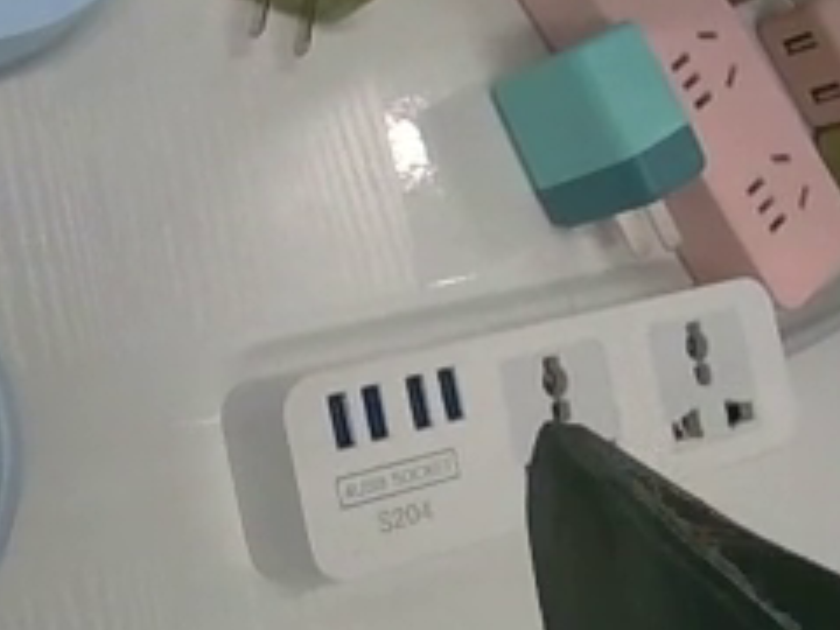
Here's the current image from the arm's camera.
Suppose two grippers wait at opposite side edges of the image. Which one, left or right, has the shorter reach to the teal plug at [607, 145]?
Right.
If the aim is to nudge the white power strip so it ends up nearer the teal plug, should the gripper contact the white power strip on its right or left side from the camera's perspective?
Left.
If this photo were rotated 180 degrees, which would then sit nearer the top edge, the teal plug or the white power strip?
The white power strip.
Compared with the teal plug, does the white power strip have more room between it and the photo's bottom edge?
No.
